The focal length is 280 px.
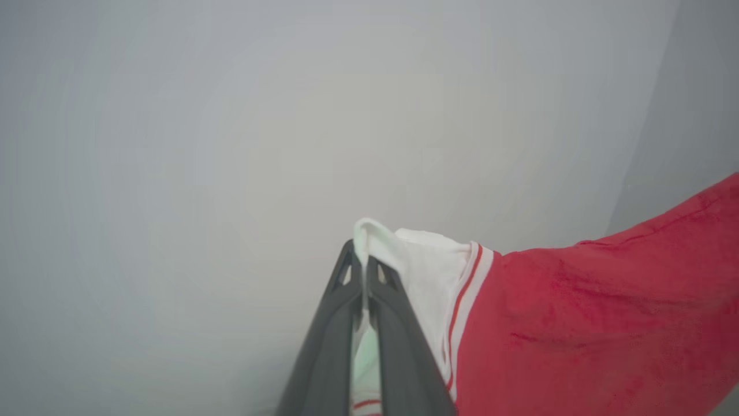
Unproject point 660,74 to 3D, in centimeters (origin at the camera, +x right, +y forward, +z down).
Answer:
(40.4, 37.5, -17.3)

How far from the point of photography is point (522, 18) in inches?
13.53

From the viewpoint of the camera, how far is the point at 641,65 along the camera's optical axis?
36.9 centimetres

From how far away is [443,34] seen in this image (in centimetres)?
35.0

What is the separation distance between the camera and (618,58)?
36.4cm

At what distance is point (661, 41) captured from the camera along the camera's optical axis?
35.4cm

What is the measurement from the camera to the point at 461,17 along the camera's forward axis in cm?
34.3

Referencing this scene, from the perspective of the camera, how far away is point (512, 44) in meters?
0.36

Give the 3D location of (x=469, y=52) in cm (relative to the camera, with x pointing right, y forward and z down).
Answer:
(12.8, 36.2, -18.8)

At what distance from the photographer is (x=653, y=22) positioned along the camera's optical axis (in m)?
0.34

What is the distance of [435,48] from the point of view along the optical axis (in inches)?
14.13
